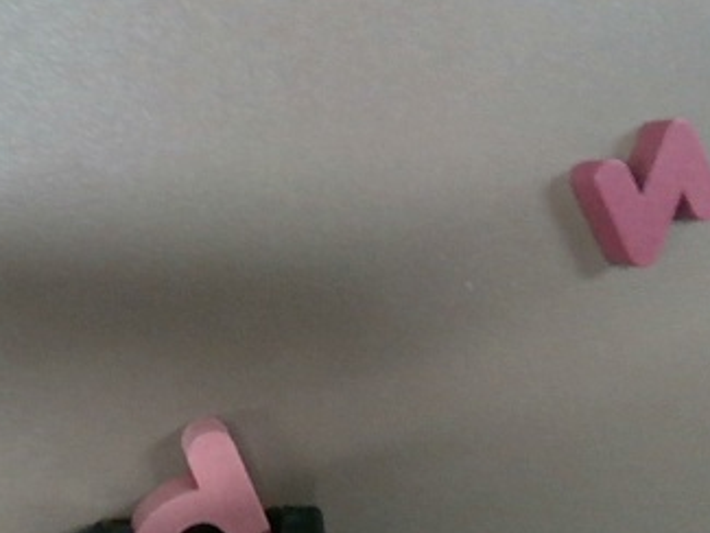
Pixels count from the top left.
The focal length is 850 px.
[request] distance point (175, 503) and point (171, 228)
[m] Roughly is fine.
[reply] 0.05
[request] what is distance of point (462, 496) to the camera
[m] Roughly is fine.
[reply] 0.17
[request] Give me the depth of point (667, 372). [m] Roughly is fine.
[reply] 0.19
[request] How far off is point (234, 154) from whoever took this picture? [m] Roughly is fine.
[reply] 0.15
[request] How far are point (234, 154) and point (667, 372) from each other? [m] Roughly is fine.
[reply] 0.10
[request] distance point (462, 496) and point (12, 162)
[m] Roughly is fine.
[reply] 0.11
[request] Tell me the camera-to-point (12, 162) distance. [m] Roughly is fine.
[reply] 0.13
